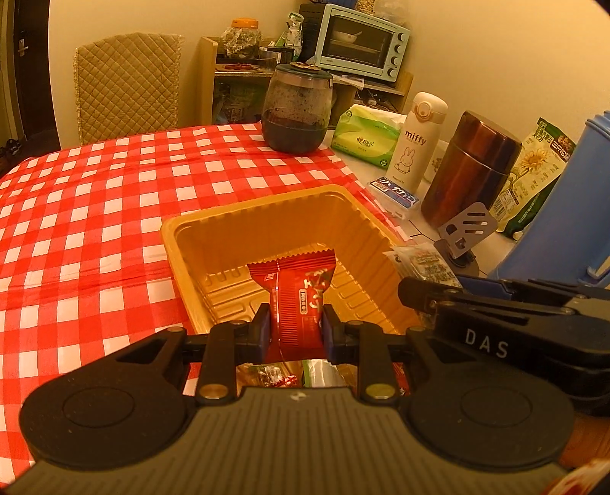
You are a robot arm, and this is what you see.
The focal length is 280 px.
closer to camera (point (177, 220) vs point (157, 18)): point (177, 220)
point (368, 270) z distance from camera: 30.3 cm
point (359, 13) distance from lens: 85.9 cm
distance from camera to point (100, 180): 36.2 cm
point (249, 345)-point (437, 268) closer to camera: point (249, 345)
